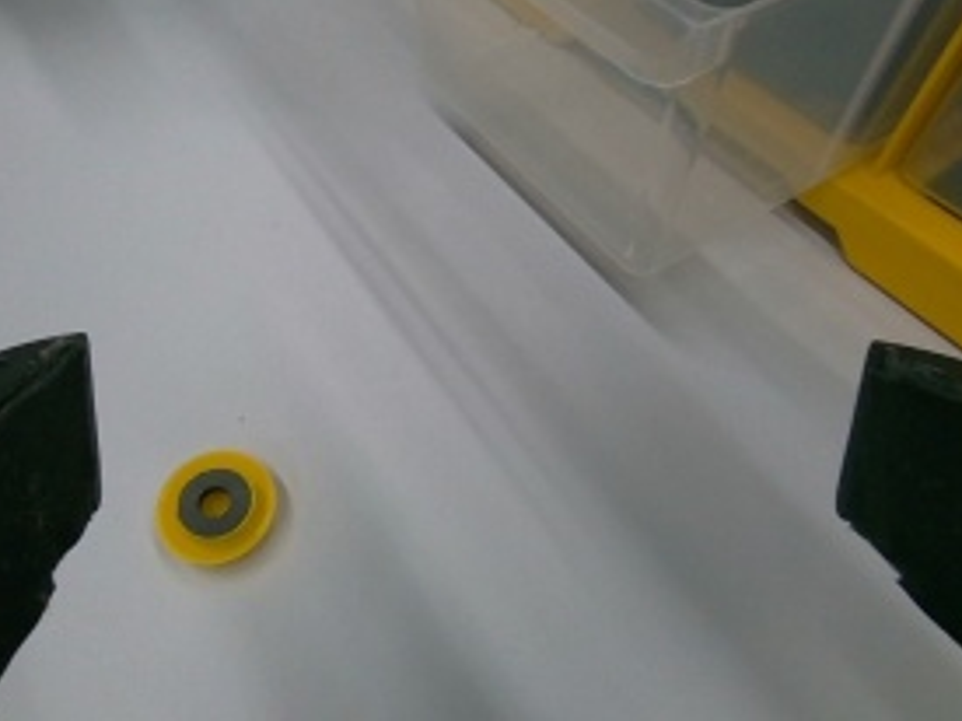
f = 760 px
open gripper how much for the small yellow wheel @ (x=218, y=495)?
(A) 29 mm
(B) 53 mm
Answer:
(A)
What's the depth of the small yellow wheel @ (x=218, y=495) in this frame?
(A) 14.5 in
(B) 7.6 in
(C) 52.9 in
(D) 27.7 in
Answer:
(B)
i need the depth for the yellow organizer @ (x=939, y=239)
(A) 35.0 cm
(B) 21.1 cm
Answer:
(B)
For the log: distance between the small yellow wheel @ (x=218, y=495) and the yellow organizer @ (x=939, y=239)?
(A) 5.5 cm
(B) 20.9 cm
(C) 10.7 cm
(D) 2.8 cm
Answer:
(B)
